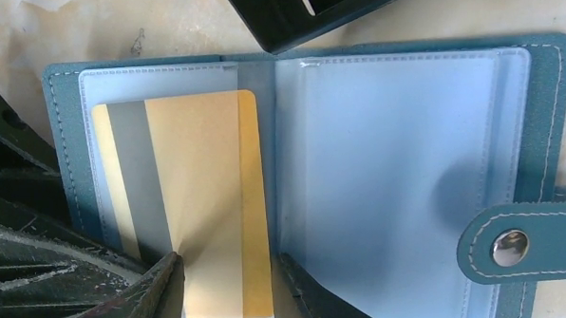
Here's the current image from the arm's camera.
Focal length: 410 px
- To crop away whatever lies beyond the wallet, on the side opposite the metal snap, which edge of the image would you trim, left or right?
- Left.
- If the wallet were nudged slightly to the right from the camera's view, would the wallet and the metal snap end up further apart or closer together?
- Closer together.
